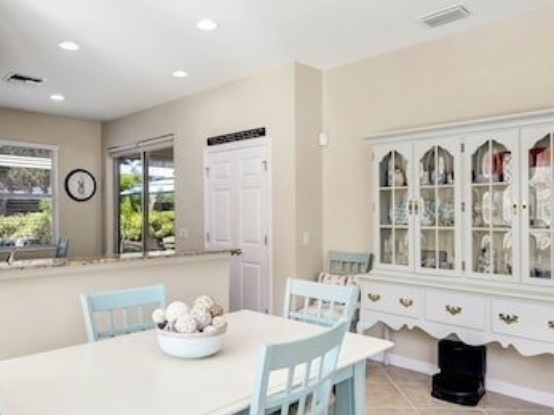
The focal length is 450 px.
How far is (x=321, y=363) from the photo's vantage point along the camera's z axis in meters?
1.47

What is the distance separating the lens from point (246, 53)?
3.90 meters

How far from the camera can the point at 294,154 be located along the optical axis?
4099 mm

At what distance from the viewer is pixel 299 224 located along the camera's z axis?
4100 mm

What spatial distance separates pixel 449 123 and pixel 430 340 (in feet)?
5.53

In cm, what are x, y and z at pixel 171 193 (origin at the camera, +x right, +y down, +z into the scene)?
(-134, -17, 563)

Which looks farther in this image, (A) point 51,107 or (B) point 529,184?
(A) point 51,107

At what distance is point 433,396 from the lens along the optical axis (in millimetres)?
3250

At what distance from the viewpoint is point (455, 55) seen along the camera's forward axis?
3.62 metres

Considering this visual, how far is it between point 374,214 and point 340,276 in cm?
60

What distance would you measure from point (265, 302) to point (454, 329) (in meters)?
1.72

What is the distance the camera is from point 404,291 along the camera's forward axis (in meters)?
3.38

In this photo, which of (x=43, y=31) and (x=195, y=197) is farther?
(x=195, y=197)

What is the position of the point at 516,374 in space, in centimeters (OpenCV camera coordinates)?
(167, 118, 333)

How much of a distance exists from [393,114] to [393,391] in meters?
2.20

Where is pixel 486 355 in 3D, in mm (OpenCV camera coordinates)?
(1489, 1070, 3381)

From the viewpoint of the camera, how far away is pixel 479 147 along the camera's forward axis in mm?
3223

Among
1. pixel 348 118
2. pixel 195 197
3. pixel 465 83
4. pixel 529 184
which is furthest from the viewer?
pixel 195 197

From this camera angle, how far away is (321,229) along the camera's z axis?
4363 mm

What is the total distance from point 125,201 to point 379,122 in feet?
12.6

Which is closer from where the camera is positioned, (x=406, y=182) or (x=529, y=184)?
(x=529, y=184)

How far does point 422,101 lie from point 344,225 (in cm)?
123

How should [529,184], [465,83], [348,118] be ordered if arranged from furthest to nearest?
[348,118]
[465,83]
[529,184]
